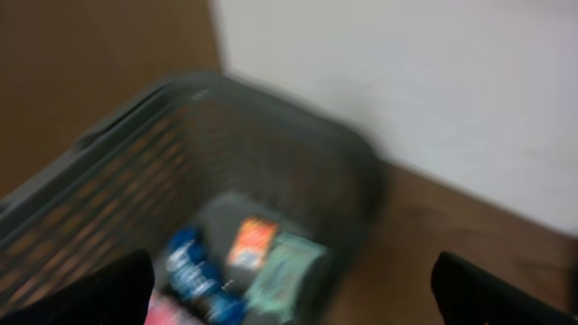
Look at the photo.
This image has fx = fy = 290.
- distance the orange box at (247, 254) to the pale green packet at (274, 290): 2.8 inches
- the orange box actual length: 3.4 inches
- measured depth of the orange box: 18.3 inches
